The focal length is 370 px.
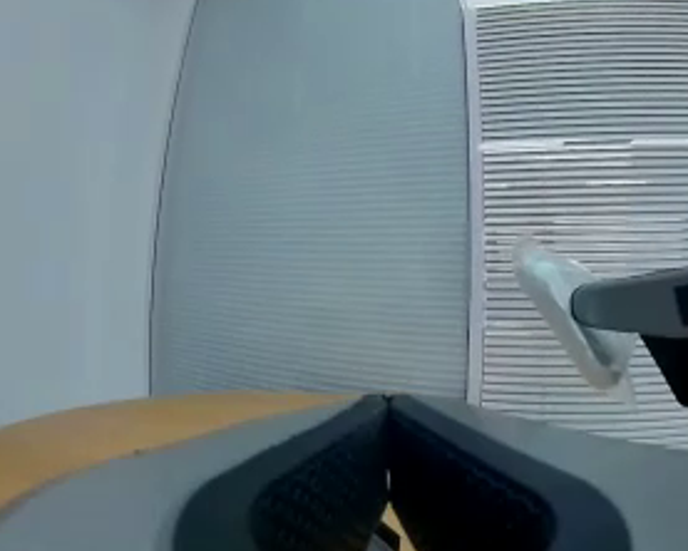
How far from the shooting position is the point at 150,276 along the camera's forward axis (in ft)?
4.428

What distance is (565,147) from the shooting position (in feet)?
2.737

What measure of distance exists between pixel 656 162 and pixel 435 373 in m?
0.806

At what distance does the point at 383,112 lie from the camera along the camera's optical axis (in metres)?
1.025

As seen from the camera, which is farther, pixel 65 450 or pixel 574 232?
pixel 574 232

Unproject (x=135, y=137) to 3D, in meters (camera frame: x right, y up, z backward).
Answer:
(-0.848, 0.527, -1.361)

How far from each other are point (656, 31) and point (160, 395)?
2.029 metres

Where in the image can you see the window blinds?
(664, 107)

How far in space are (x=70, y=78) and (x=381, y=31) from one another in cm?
114.8

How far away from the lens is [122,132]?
1.316 m

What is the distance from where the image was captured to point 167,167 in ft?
4.427

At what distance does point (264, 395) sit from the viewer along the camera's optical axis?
3.165 ft

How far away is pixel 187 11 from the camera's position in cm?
134.8

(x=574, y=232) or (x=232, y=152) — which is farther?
(x=232, y=152)

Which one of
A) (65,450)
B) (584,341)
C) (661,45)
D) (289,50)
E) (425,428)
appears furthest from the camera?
(289,50)

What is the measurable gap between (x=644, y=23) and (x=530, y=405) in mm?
1130

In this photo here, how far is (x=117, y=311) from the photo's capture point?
4.287 ft

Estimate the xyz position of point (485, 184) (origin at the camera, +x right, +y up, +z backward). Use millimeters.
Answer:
(369, 233, -913)
